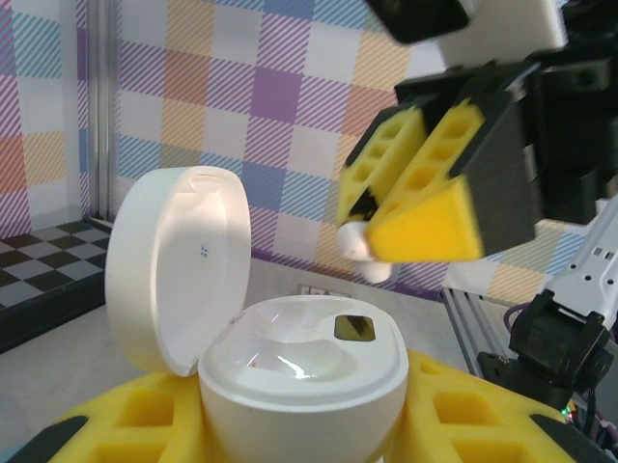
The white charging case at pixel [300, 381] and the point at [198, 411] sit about 1.9 centimetres from each other.
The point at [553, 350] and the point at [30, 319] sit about 56.4 centimetres from each other.
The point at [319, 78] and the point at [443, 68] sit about 21.4 centimetres from each other.
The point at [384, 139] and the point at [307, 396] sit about 13.2 centimetres from each other.
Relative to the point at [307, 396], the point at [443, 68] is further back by 58.1 centimetres.
